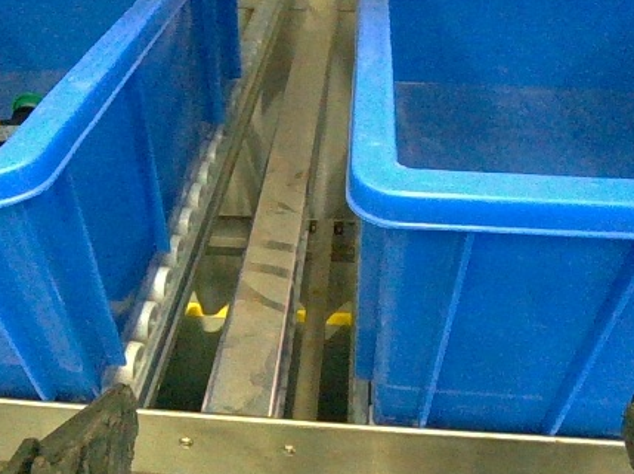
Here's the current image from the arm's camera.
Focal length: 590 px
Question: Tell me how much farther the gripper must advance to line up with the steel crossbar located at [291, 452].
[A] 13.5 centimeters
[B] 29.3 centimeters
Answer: [A]

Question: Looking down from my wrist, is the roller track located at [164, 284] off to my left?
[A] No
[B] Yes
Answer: [B]

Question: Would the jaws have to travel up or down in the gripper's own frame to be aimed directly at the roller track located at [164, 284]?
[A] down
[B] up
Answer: [A]

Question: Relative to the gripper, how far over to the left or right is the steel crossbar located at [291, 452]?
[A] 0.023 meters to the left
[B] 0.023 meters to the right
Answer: [A]

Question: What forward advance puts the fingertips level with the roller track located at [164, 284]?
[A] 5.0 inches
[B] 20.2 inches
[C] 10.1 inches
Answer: [C]

